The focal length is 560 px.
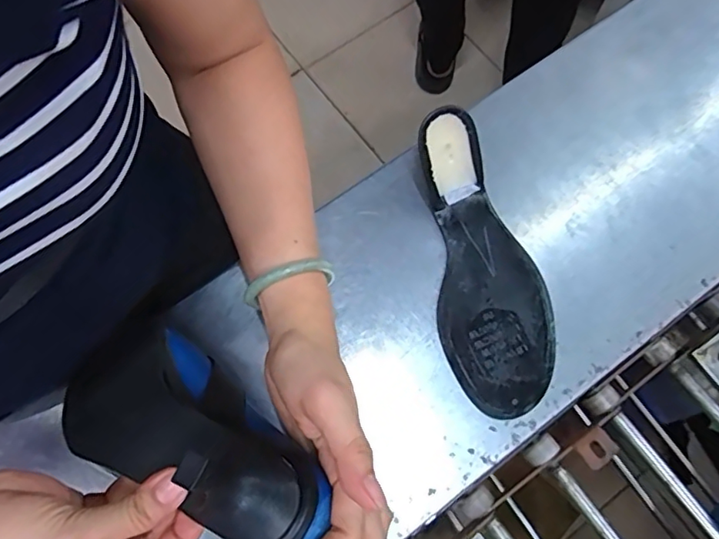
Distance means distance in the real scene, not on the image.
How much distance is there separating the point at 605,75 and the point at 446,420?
34.3 cm

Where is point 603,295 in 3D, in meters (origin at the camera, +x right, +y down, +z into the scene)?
(0.192, 0.020, 0.436)

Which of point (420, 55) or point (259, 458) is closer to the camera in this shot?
point (259, 458)

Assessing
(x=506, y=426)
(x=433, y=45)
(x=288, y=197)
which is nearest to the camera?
(x=288, y=197)

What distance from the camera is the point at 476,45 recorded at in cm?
141.9

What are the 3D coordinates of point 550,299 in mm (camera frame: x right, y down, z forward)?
(149, 24, 434)

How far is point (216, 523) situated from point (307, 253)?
0.505 ft

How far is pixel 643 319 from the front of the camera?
42.8 cm

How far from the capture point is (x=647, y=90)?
0.499 metres

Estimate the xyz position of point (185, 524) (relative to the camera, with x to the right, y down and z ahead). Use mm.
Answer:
(-89, 130, 282)

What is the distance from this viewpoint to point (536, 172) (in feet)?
1.530

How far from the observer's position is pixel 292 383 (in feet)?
0.950

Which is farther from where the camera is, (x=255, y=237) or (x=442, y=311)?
(x=442, y=311)

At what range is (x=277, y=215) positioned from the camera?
1.120 feet

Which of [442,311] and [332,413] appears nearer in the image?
[332,413]

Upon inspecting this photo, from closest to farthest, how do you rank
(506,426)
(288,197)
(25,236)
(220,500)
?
(25,236), (220,500), (288,197), (506,426)

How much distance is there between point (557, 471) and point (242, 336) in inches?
10.53

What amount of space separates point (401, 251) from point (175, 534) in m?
0.257

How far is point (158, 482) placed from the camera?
276mm

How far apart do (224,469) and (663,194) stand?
15.92 inches

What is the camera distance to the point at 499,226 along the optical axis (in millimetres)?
448

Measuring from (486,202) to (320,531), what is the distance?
281 millimetres

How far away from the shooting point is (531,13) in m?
1.032
